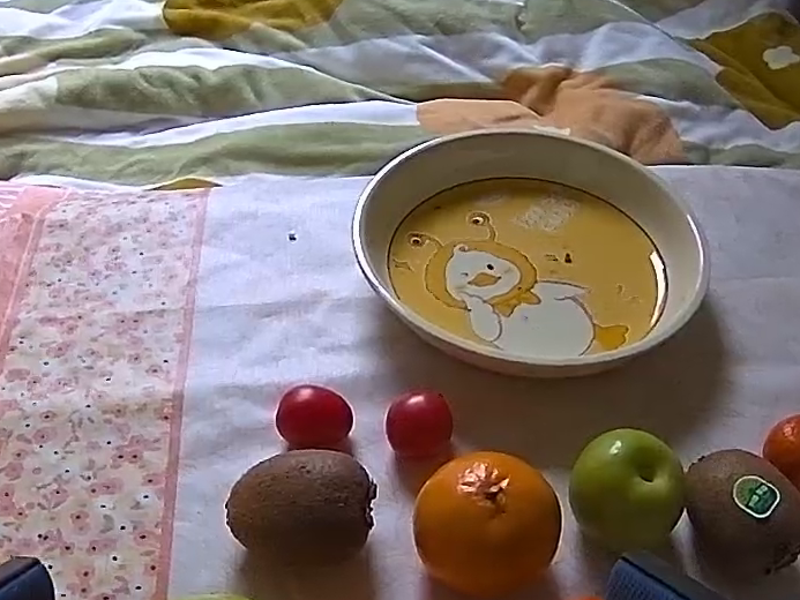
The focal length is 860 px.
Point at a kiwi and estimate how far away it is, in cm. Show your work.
Location: (294, 507)
Edge pixels: (226, 507), (371, 507)
Span in pixels = 371 - 226 = 145 px
True span: about 6.2 cm
Depth = focal length * true span / span in pixels = 860 * 6.2 / 145 = 36.8 cm
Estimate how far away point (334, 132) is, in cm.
86.8
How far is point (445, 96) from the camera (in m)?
0.95
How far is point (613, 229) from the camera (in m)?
0.50
